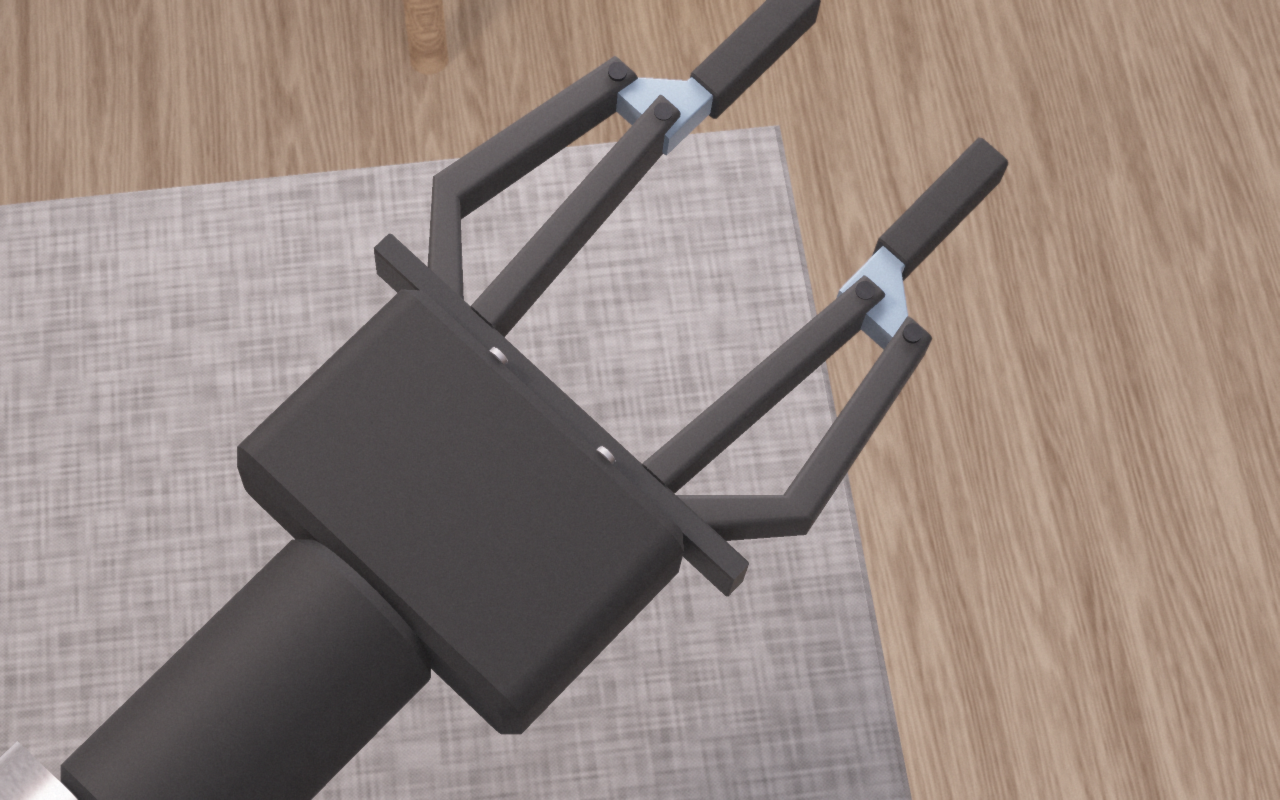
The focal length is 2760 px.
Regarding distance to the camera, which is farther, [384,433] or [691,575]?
[691,575]

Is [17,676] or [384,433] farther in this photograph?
[17,676]

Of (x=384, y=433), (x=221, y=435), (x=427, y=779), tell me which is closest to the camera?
(x=384, y=433)

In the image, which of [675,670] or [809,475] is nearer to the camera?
[809,475]

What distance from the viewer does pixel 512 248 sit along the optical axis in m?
0.815

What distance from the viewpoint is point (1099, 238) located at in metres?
1.931

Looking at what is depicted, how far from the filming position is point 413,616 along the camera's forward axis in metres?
0.612

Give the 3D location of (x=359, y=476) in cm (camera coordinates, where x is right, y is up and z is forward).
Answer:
(-6.3, -1.7, 62.1)

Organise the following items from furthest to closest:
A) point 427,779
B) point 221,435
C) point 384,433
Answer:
point 221,435, point 427,779, point 384,433

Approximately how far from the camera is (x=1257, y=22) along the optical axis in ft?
6.686

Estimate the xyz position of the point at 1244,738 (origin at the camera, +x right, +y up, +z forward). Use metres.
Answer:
(0.376, -0.211, 1.719)

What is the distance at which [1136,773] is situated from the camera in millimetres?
1706

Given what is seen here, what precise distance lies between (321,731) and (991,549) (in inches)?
48.35

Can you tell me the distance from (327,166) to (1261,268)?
0.660 m

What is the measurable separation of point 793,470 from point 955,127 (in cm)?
124.6

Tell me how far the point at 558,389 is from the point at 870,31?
4.715ft

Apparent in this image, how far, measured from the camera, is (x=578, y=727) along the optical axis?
0.729 m

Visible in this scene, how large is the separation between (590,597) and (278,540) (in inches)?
6.74

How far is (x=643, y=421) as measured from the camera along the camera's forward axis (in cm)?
78.2

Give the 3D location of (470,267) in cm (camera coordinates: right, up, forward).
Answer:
(-5.0, 3.9, 81.2)

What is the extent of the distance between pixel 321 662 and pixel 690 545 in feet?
0.291

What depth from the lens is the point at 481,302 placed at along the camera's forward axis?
64.2cm

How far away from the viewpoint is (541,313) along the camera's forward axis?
80.2 cm
